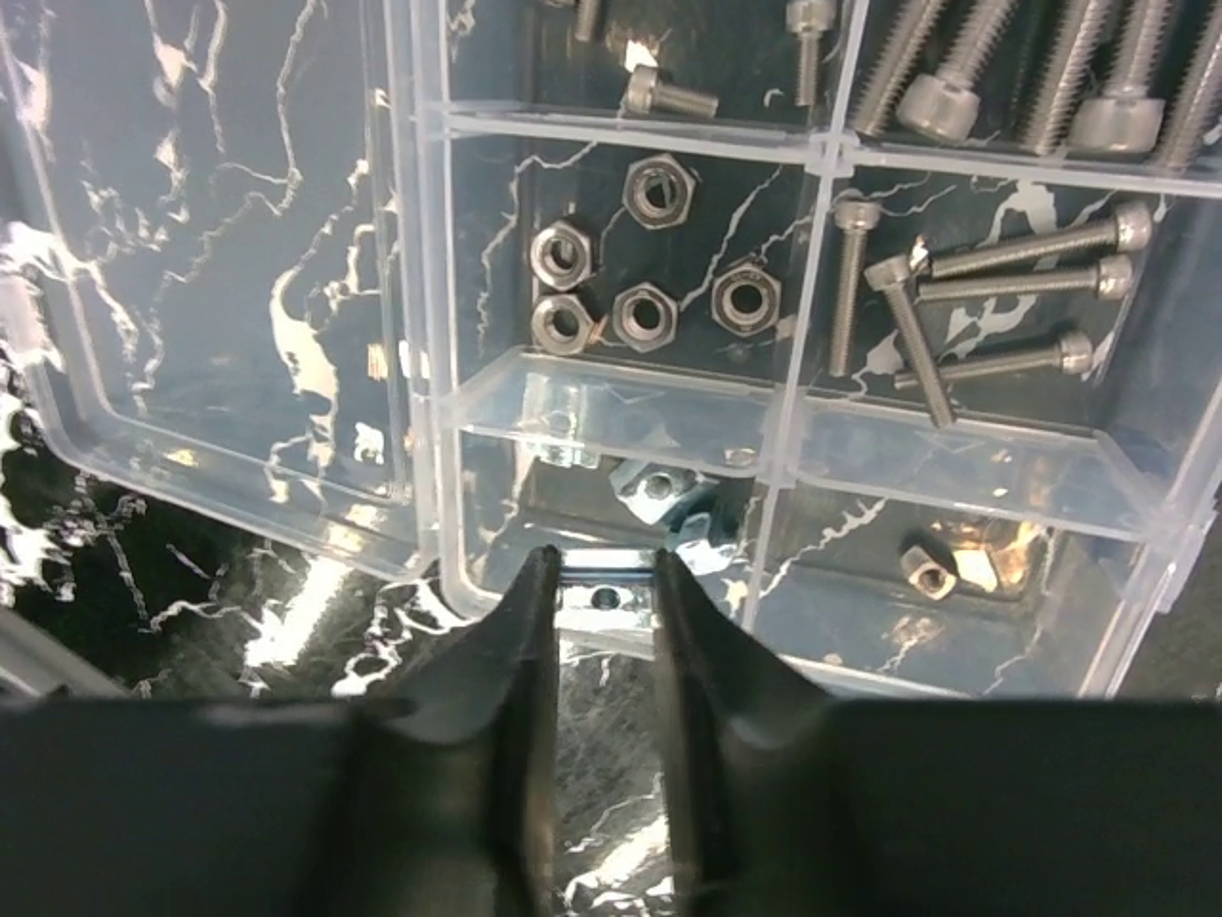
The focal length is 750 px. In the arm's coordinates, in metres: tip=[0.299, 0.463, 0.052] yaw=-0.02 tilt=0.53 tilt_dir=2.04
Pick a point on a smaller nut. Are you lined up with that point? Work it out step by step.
Smaller nut: pixel (745, 291)
Going straight down, the gripper lands at: (609, 563)
Gap right in the image ≈ 0.021 m
Gap up in the image ≈ 0.048 m
Image right, in the arm's axes = (cos(yaw), sin(yaw)) = (cos(-0.02), sin(-0.02)) = (1.000, -0.020)
Image up, in the arm's axes = (-sin(yaw), cos(yaw)) = (0.020, 1.000)
Move = gap right · image right + gap up · image up = 0.021 · (1.000, -0.020) + 0.048 · (0.020, 1.000) = (0.022, 0.048) m
Goal = tip + move = (0.299, 0.463) + (0.022, 0.048) = (0.321, 0.511) m
Distance to move = √(0.022² + 0.048²) = 0.053 m
Lined up (within 0.02 m)? 0.053 ≥ 0.02, so no
